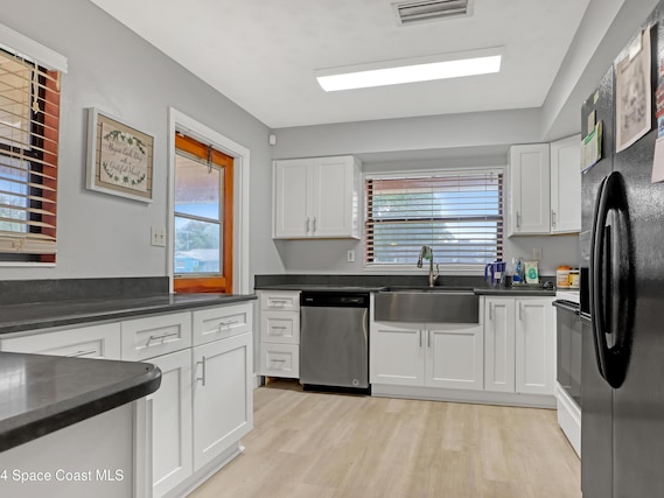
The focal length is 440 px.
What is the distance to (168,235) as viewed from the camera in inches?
111

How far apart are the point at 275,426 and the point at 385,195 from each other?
8.25ft

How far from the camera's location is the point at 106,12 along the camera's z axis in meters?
2.36

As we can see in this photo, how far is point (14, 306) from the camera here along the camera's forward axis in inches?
71.7

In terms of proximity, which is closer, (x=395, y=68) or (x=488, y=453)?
(x=488, y=453)

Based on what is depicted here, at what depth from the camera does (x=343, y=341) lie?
3733 millimetres

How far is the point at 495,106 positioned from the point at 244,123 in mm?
2153

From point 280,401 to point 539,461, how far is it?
190 cm

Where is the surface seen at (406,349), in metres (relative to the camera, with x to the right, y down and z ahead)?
(0.61, 0.82, 3.60)

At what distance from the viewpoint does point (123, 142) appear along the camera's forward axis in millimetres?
2437

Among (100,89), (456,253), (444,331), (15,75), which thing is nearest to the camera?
(15,75)

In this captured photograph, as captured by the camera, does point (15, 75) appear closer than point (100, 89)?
Yes

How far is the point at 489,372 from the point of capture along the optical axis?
3433 mm

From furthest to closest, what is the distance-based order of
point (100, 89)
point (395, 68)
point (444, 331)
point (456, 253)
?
point (456, 253) > point (444, 331) > point (395, 68) > point (100, 89)

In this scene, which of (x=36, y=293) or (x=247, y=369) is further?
(x=247, y=369)

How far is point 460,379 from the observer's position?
3487 mm

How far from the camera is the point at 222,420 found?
2306 millimetres

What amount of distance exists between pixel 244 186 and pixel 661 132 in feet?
10.7

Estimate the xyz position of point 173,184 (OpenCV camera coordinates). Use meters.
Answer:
(-1.03, -0.42, 2.90)

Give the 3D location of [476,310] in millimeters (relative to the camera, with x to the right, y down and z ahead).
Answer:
(1143, 488, 3474)

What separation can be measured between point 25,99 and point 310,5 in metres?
1.43

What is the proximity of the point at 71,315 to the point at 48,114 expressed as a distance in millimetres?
1059

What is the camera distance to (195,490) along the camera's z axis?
2133mm
